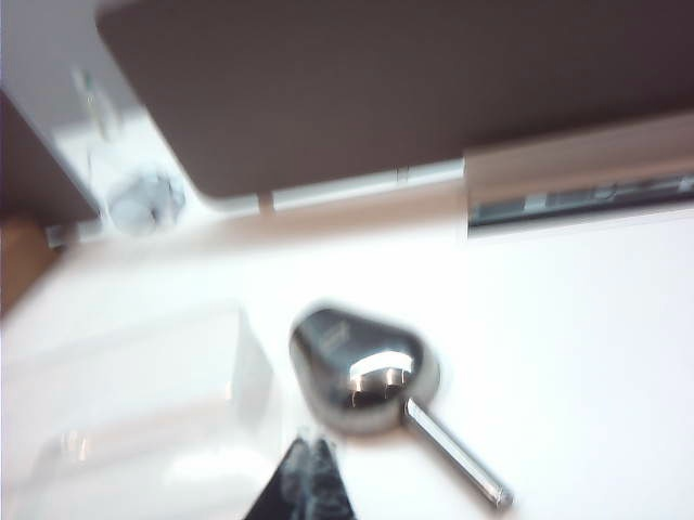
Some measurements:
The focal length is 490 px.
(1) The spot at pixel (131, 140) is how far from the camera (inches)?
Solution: 52.9 in.
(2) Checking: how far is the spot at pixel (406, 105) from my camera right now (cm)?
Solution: 60.4 cm, roughly.
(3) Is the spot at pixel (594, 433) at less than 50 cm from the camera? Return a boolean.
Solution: True
